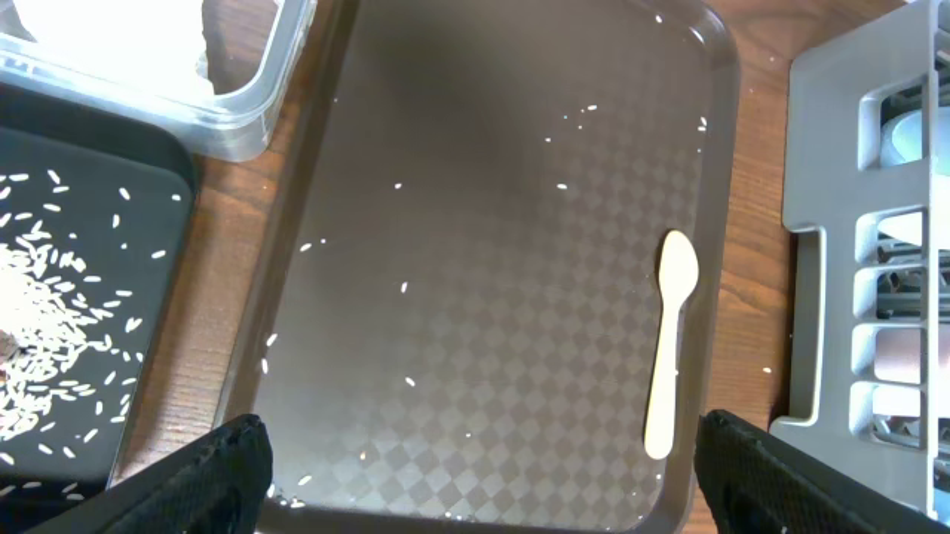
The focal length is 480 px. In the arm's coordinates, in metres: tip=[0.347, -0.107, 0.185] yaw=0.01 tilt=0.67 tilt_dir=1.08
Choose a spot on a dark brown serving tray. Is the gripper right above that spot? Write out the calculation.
Dark brown serving tray: at (506, 157)
Going straight down, the gripper lands at: (354, 365)
Offset right in the picture ≈ 0.092 m
Offset up in the picture ≈ 0.133 m
Picture right, in the arm's axes = (cos(yaw), sin(yaw)) = (cos(0.01), sin(0.01)) = (1.000, 0.010)
Picture up, in the arm's axes = (-sin(yaw), cos(yaw)) = (-0.010, 1.000)
Move = offset right × picture right + offset up × picture up = 0.092 × (1.000, 0.010) + 0.133 × (-0.010, 1.000) = (0.091, 0.134) m
Goal = tip + move = (0.347, -0.107) + (0.091, 0.134) = (0.438, 0.027) m
Distance to move = √(0.091² + 0.134²) = 0.162 m
Lined up (within 0.02 m)? 0.162 ≥ 0.02, so no
